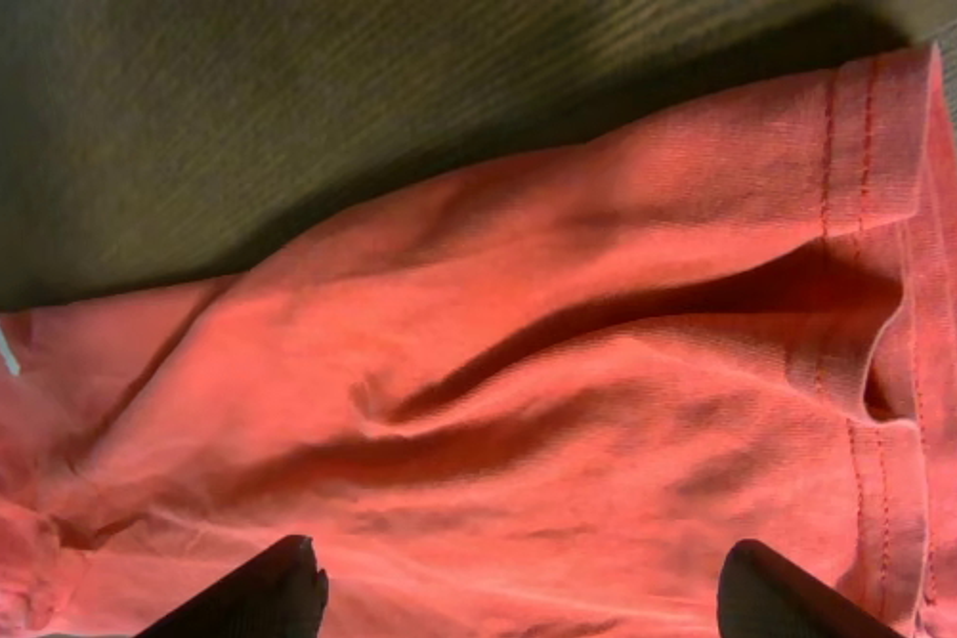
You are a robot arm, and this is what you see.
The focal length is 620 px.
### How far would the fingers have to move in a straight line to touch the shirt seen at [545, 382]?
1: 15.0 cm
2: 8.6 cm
2

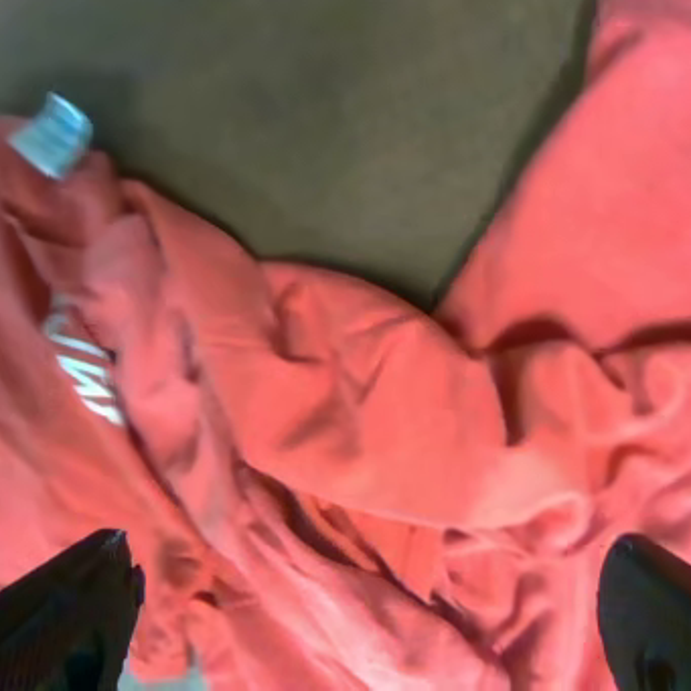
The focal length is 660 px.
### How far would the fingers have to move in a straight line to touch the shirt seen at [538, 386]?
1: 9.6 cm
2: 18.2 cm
2

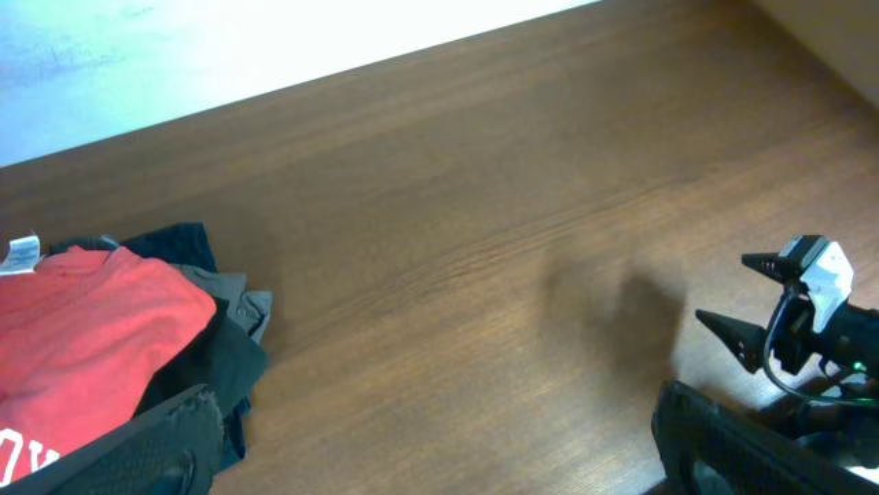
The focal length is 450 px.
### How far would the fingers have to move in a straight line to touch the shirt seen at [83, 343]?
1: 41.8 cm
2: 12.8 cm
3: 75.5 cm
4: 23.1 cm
1

